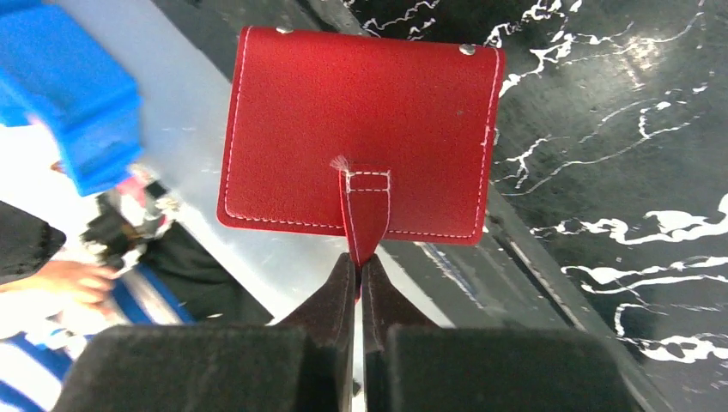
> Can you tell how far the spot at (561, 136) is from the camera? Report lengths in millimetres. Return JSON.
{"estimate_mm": 210}
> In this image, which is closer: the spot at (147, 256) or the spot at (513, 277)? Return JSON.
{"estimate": "spot at (513, 277)"}
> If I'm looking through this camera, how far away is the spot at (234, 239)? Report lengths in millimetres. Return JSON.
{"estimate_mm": 617}
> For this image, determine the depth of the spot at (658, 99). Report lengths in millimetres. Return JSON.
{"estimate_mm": 173}
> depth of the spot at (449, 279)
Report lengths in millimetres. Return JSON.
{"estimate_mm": 352}
